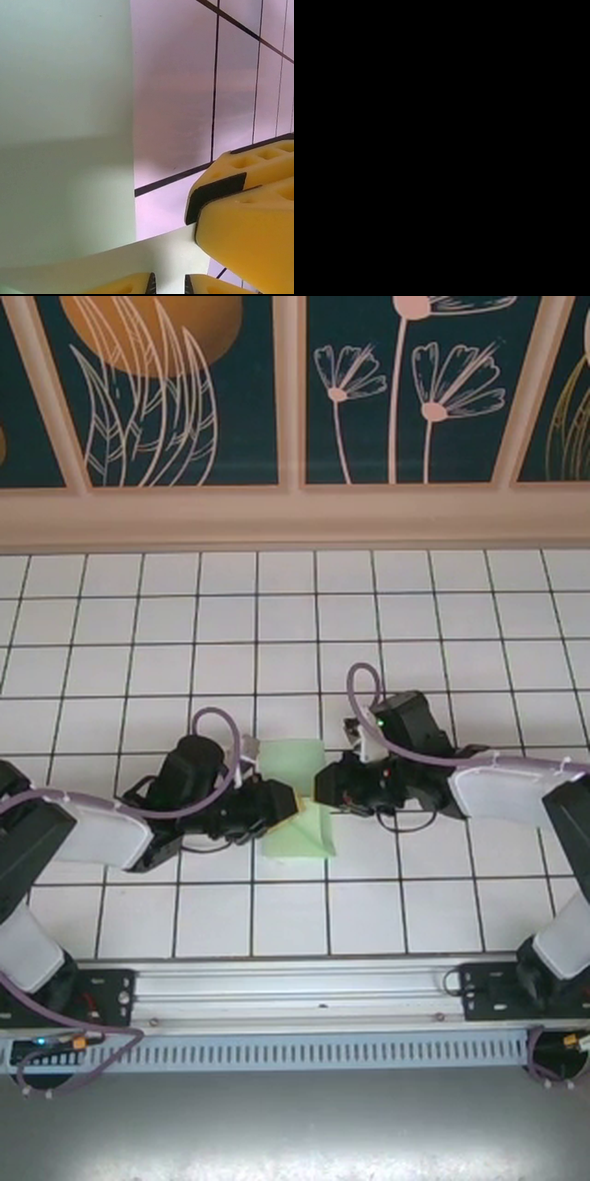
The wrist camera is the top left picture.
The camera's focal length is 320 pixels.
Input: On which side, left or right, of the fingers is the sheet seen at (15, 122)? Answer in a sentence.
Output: The sheet seen at (15, 122) lies to the gripper's left.
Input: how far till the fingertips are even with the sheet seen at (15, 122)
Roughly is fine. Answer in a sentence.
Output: The approach-axis offset between the TCP and the sheet seen at (15, 122) is 2 centimetres.
